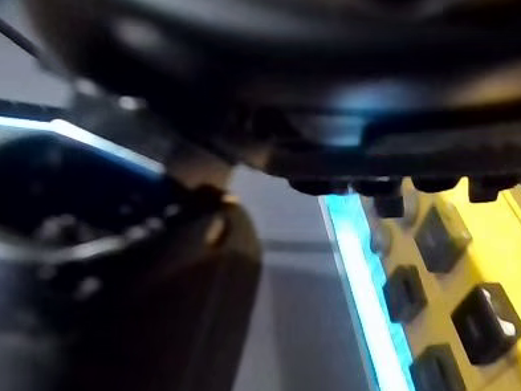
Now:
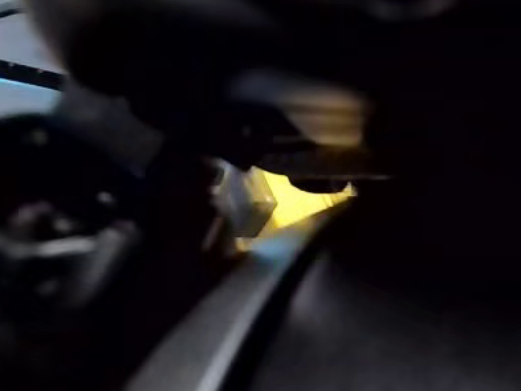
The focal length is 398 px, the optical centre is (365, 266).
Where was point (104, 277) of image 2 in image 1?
moved
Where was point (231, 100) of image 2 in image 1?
on the gripper
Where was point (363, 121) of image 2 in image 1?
on the gripper
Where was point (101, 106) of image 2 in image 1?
on the gripper
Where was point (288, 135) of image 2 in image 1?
on the gripper
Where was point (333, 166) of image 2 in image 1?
on the gripper
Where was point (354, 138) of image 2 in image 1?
on the gripper
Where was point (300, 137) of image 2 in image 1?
on the gripper
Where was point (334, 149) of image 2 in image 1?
on the gripper
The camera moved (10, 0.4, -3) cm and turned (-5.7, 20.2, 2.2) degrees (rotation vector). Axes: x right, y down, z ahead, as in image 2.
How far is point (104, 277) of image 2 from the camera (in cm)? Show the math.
Same point in image 1: it moved, so can't triangulate
Estimated depth ≈ 5.5 cm
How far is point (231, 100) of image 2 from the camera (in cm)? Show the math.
Same point in image 1: it moves with the camera, so can't triangulate
Estimated depth ≈ 6.3 cm
